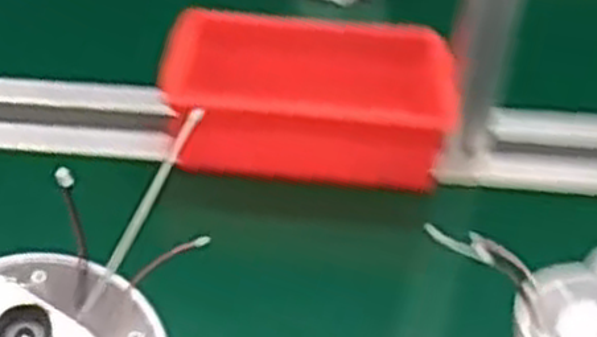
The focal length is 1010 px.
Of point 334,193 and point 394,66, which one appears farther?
point 334,193

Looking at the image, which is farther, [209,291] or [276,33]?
[209,291]

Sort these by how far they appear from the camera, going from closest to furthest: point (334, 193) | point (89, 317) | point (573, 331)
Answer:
point (89, 317) → point (573, 331) → point (334, 193)

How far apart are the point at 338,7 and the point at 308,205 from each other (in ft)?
0.857

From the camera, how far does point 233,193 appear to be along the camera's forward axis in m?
0.999

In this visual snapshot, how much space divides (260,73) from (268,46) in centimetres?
2.5

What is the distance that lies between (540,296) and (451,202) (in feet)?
1.061

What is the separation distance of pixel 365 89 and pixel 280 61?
83 mm

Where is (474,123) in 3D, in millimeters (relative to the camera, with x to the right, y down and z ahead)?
(150, -38, 863)

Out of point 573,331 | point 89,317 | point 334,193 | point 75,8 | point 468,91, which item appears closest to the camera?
point 89,317

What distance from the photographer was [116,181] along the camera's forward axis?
3.279 ft

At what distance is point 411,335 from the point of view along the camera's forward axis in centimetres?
103.1

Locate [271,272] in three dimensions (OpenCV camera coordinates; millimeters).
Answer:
(-28, 108, 1040)

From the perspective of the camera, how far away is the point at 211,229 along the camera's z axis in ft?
3.330

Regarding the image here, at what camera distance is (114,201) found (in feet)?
3.295

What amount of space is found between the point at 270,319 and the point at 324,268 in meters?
0.084

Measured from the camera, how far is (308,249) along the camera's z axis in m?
1.023

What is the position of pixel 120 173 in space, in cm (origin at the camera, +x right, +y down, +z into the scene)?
(-17.7, 0.5, 99.9)

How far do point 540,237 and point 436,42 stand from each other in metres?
0.213

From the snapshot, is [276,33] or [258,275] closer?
[276,33]

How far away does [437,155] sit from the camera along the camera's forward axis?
33.89 inches

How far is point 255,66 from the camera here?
2.974ft

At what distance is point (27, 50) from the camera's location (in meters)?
1.449
